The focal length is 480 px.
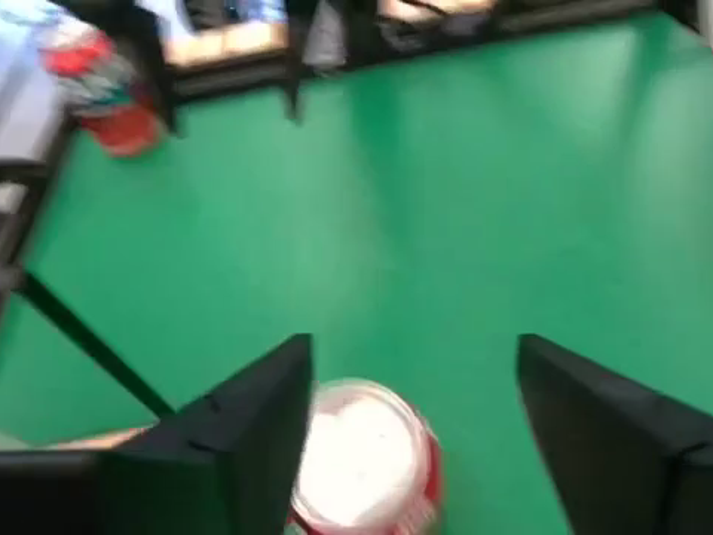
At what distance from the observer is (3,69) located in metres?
2.470

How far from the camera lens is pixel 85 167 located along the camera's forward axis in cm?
53.9

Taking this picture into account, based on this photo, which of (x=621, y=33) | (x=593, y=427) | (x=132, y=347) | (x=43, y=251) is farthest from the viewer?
(x=621, y=33)

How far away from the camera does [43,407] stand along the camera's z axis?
34.8 centimetres

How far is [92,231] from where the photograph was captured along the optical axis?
469 mm

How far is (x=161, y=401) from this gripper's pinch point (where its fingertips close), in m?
0.193

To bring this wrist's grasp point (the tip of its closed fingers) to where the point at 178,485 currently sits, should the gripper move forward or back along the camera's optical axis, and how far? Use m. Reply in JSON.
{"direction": "back", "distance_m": 0.061}

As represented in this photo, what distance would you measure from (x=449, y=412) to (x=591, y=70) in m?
0.445

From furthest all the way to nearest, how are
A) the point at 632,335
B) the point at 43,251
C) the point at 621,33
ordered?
1. the point at 621,33
2. the point at 43,251
3. the point at 632,335

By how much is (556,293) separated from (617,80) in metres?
0.311

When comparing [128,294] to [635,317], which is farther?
[128,294]

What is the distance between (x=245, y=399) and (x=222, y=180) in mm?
449

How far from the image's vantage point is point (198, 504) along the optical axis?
0.173 feet

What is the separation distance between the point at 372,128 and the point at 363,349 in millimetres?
270

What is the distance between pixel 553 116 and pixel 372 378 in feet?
1.127

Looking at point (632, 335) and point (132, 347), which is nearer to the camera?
point (632, 335)

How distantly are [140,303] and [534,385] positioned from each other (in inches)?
14.71

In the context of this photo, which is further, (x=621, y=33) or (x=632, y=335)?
(x=621, y=33)

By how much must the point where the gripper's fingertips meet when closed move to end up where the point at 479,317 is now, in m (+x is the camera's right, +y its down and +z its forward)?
(0.077, 0.016, 0.242)

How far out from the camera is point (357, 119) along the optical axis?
1.743 feet

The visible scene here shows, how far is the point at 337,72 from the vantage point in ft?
1.974

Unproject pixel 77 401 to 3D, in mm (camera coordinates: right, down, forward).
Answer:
(-200, 97, 348)

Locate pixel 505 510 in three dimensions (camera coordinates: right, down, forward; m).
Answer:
(0.084, 0.138, 0.266)

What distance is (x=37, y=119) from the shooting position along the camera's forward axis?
2091mm

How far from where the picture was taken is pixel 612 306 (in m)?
0.342

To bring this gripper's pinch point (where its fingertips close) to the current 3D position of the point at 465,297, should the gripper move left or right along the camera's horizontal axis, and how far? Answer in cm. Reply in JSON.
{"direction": "right", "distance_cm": 7.0}

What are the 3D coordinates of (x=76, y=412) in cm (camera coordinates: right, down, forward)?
(-19.8, 10.3, 34.2)
